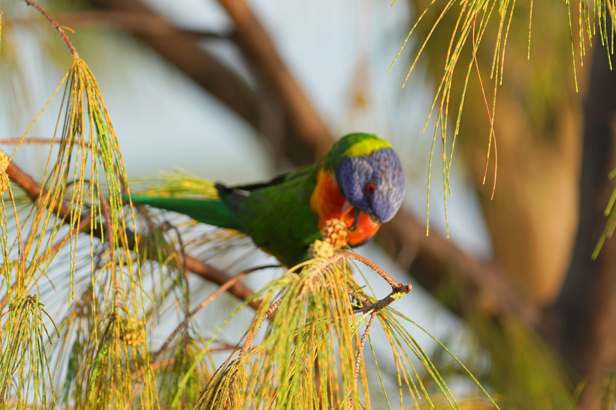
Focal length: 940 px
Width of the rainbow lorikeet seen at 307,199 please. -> About 6.5 cm.
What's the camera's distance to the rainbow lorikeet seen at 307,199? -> About 70.4 cm.
